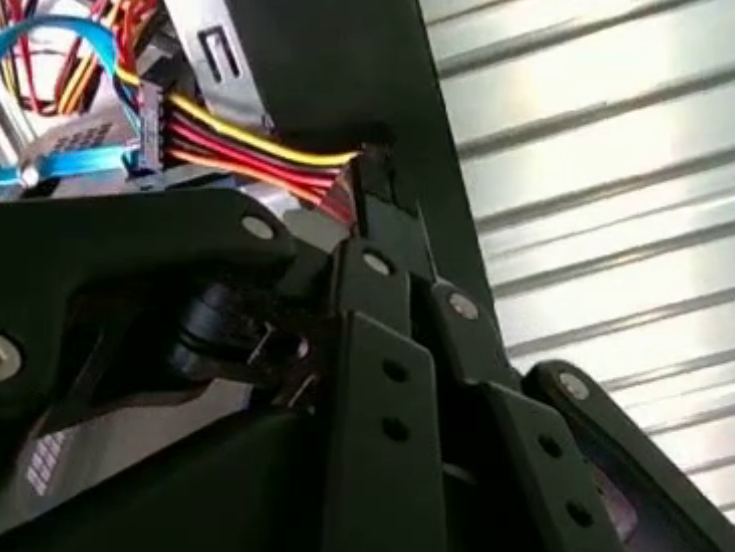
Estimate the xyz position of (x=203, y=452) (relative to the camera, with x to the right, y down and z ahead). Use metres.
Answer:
(-0.016, 0.018, 0.079)

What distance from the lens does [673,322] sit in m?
0.422

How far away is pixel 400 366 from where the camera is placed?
0.096 meters

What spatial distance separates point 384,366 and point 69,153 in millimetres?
213

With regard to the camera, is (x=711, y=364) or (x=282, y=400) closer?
(x=282, y=400)

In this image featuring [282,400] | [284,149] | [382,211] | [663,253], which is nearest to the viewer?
[282,400]

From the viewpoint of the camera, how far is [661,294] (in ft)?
1.355

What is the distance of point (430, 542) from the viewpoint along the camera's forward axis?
0.239ft

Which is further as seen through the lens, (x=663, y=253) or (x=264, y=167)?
(x=663, y=253)

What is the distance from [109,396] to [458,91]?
10.81 inches

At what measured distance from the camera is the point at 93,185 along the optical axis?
0.260m

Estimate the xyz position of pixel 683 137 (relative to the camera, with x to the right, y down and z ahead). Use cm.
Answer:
(14.2, -6.3, 36.6)

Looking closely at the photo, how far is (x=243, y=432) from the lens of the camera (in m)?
0.084

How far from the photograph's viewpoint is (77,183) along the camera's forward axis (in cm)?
26.5

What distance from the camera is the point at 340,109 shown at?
166 mm

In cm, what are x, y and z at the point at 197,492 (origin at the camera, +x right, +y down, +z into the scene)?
(-1.6, 2.0, 7.3)

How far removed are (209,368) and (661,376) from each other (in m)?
0.381

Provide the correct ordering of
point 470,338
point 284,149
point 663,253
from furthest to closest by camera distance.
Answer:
point 663,253
point 284,149
point 470,338

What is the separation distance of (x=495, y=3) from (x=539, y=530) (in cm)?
28.5

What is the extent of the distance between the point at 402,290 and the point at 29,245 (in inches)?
2.28

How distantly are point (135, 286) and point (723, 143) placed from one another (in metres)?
0.338

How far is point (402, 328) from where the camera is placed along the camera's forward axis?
0.114m

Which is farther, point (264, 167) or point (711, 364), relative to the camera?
point (711, 364)
